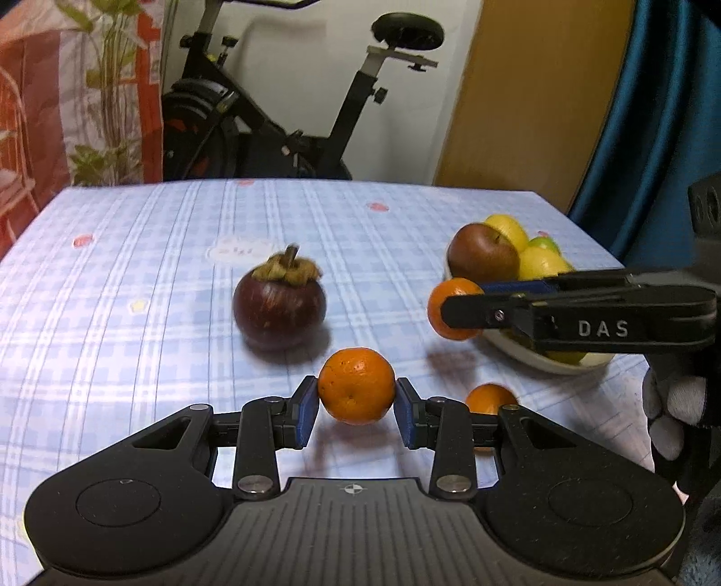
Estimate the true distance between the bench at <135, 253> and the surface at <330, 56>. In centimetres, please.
114.5
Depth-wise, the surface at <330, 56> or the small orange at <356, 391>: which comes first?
small orange at <356, 391>
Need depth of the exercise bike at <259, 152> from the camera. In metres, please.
1.019
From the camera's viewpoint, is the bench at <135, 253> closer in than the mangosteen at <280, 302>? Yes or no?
no
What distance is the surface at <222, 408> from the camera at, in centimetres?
18.3
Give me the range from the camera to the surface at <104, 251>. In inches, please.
10.6
